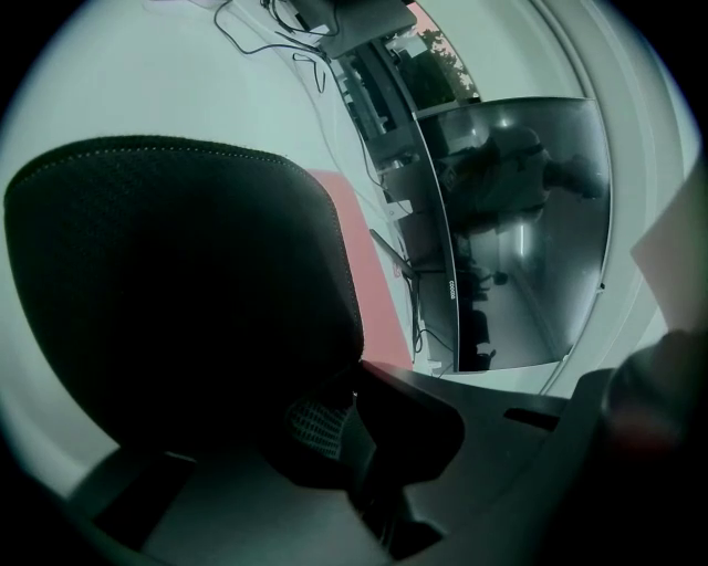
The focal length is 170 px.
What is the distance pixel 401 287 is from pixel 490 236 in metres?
0.21

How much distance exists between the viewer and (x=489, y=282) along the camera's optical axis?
0.28 meters

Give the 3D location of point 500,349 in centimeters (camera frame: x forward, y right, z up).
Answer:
(33.7, 38.2, -18.0)

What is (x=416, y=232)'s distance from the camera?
390 millimetres

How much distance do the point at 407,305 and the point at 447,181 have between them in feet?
0.94

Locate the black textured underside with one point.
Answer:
(176,299)

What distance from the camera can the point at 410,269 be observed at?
1.229 ft

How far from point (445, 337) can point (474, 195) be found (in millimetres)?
466

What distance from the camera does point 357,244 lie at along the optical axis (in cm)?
21.4

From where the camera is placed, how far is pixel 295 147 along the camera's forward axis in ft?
0.44

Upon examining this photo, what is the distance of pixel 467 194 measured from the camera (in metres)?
0.22

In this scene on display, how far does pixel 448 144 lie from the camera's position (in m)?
0.19

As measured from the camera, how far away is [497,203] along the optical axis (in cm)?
20.6

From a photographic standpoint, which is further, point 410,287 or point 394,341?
point 410,287

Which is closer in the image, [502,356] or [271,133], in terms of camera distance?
[271,133]

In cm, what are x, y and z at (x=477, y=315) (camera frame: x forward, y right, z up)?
(32.1, 27.4, -7.7)

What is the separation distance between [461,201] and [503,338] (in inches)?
13.54

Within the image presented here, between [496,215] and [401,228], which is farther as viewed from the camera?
[401,228]
